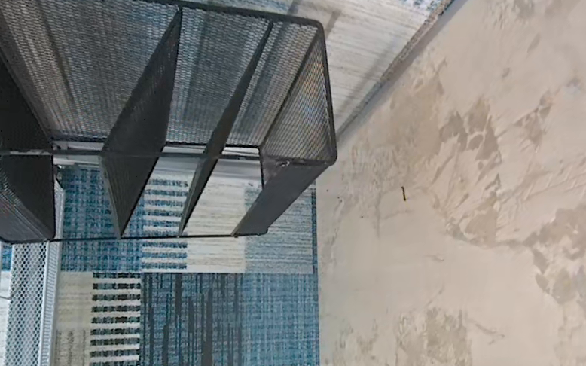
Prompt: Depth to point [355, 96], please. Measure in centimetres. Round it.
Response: 65 centimetres

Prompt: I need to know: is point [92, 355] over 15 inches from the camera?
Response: yes

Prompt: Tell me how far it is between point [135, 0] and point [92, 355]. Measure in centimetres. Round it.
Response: 51 centimetres

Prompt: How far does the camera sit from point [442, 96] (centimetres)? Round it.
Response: 42 centimetres

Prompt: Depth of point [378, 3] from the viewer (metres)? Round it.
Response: 0.48 metres

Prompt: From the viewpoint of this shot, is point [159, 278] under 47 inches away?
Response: yes

